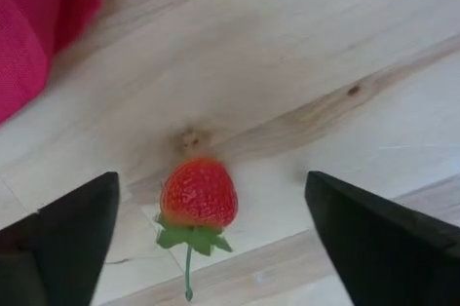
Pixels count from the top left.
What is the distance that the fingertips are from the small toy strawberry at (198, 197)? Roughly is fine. 0.01 m
